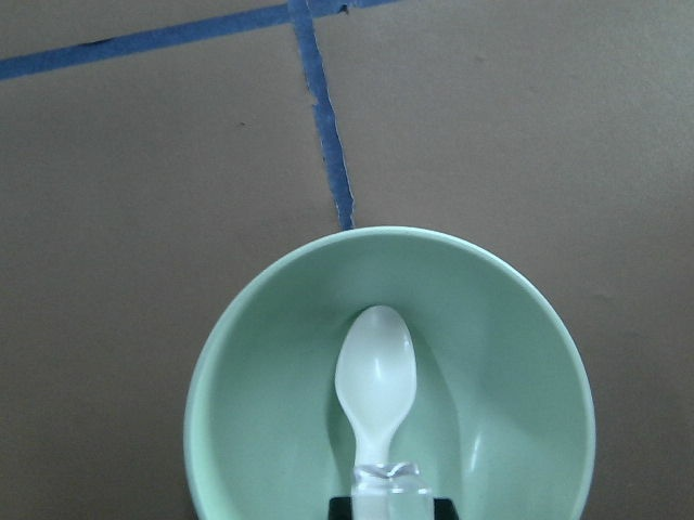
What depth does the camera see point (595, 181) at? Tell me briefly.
Depth: 23.4 cm.
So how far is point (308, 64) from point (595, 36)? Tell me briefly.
It's about 13.9 cm.
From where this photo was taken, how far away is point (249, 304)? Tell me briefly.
It's 16.9 cm away.
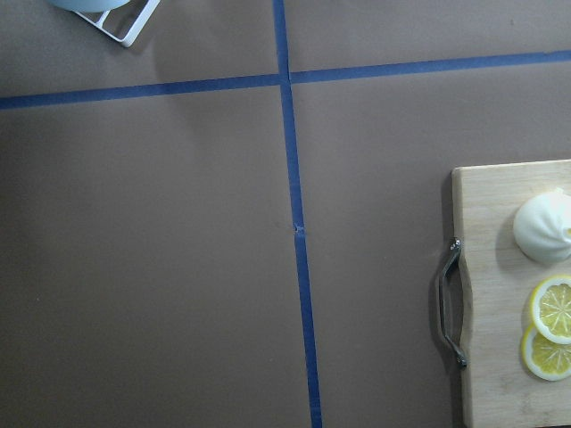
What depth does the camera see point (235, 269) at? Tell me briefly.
Depth: 36.6 cm.
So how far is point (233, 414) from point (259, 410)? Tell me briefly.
It's about 2.3 cm.
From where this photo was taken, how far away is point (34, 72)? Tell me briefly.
It's 35.1 cm away.
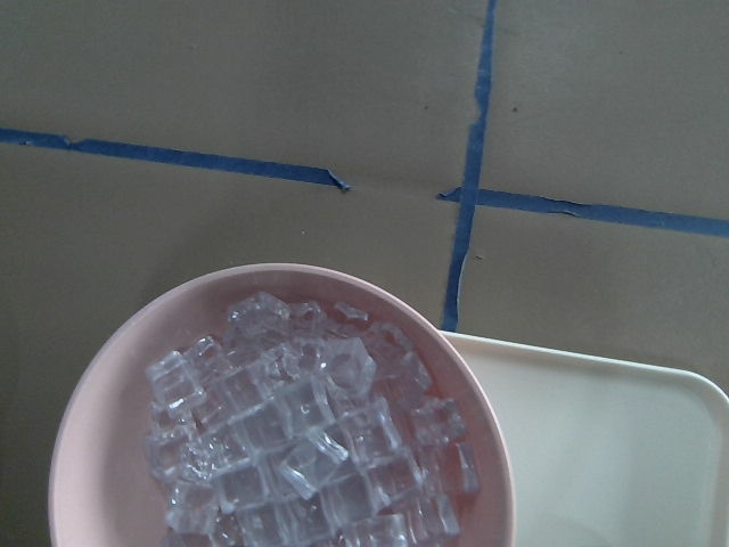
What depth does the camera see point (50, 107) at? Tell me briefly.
Depth: 36.1 cm.
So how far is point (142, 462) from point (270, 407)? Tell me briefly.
It's about 8.1 cm.
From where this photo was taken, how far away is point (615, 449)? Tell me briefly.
It's 30.5 cm away.
